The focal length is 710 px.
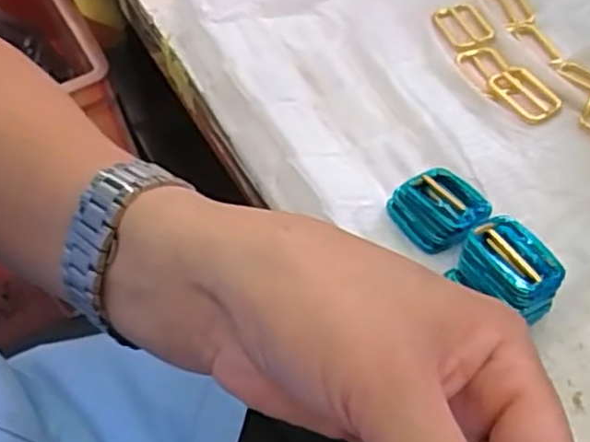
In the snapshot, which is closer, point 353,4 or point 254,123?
point 254,123

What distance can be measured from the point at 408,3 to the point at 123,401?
33.4 centimetres

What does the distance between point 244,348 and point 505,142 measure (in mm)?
260

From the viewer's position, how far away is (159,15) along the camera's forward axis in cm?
54.7

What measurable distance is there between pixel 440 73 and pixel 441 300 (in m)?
0.275

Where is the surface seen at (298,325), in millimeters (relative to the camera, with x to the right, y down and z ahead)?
(1, 30, 199)

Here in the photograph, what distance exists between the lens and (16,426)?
23.5 centimetres

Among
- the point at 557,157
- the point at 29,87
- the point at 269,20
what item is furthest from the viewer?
the point at 269,20

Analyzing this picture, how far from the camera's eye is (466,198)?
1.220 ft

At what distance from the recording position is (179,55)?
1.688 feet

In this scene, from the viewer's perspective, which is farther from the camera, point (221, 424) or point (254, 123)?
point (254, 123)

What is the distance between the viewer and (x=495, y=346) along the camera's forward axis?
213 millimetres

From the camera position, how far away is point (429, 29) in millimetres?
494

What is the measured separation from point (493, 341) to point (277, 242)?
0.073m

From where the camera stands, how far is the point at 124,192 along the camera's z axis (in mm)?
254

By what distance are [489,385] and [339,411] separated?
50mm

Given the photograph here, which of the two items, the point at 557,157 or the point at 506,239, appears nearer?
the point at 506,239

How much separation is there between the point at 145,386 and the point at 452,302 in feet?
0.744

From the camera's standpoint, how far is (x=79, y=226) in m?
0.257

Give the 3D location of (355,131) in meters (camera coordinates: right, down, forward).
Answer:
(0.037, -0.054, 0.438)

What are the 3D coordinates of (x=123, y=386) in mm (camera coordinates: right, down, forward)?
(-95, 92, 393)

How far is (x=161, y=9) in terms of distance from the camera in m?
0.550

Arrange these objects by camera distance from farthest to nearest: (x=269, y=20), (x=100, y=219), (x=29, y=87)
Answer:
(x=269, y=20) > (x=29, y=87) > (x=100, y=219)
